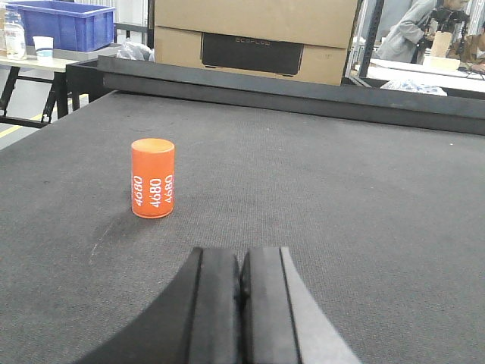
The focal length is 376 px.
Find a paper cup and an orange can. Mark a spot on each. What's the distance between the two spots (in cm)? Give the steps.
Paper cup: at (42, 47), depth ~ 145.5 cm
Orange can: at (152, 178), depth ~ 39.8 cm
Offset across the image ~ 79.8 cm
Depth offset = 145.5 - 39.8 = 105.7 cm
Distance = sqrt(offset across the image**2 + depth offset**2) = sqrt(79.8**2 + 105.7**2) = 132.4 cm
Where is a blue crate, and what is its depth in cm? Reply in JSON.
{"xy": [61, 22], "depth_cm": 150.4}
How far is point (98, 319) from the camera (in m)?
0.282
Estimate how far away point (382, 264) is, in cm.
38.7
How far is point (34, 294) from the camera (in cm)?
30.0
